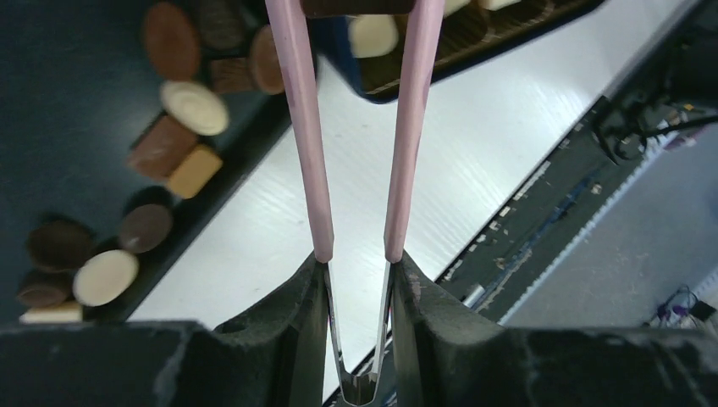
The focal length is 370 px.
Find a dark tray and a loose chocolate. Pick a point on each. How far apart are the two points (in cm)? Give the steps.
Dark tray: pixel (51, 110), depth ≈ 19.0 cm
Loose chocolate: pixel (195, 106), depth ≈ 20.2 cm
Difference across the image ≈ 7.1 cm
Depth difference = 20.2 - 19.0 = 1.2 cm
Straight-line distance = √(difference across the image² + depth difference²) = √(7.1² + 1.2²) = 7.2 cm
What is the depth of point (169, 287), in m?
0.256
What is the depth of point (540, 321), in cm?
45.0
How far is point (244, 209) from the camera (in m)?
0.253
